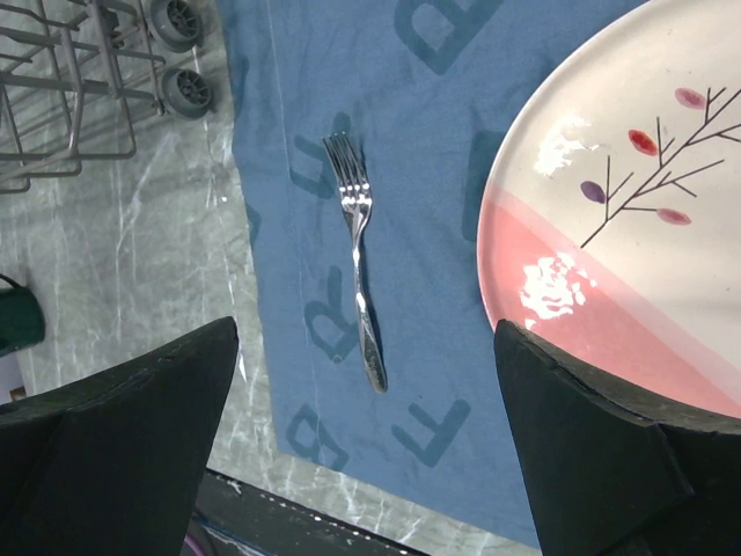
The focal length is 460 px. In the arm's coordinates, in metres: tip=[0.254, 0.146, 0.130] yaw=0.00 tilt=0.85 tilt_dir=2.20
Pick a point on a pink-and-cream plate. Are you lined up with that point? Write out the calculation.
Pink-and-cream plate: at (608, 248)
Where the gripper would land if lowered vertically: (484, 274)
Offset right in the picture ≈ 0.056 m
Offset up in the picture ≈ 0.017 m
Picture right, in the arm's axes = (cos(yaw), sin(yaw)) = (cos(0.00), sin(0.00)) = (1.000, 0.000)
Picture up, in the arm's axes = (-sin(yaw), cos(yaw)) = (0.000, 1.000)
Move = offset right × picture right + offset up × picture up = 0.056 × (1.000, 0.000) + 0.017 × (0.000, 1.000) = (0.056, 0.017) m
Goal = tip + move = (0.254, 0.146) + (0.056, 0.017) = (0.310, 0.163) m
Distance to move = √(0.056² + 0.017²) = 0.059 m
Lined up (within 0.02 m)? 0.059 ≥ 0.02, so no
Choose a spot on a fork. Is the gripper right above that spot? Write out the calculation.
Fork: at (356, 199)
Where the gripper would land if lowered vertically: (484, 274)
Offset right in the picture ≈ -0.085 m
Offset up in the picture ≈ 0.035 m
Picture right, in the arm's axes = (cos(yaw), sin(yaw)) = (cos(0.00), sin(0.00)) = (1.000, 0.000)
Picture up, in the arm's axes = (-sin(yaw), cos(yaw)) = (0.000, 1.000)
Move = offset right × picture right + offset up × picture up = -0.085 × (1.000, 0.000) + 0.035 × (0.000, 1.000) = (-0.085, 0.035) m
Goal = tip + move = (0.254, 0.146) + (-0.085, 0.035) = (0.169, 0.181) m
Distance to move = √((-0.085)² + 0.035²) = 0.092 m
Lined up (within 0.02 m)? 0.092 ≥ 0.02, so no
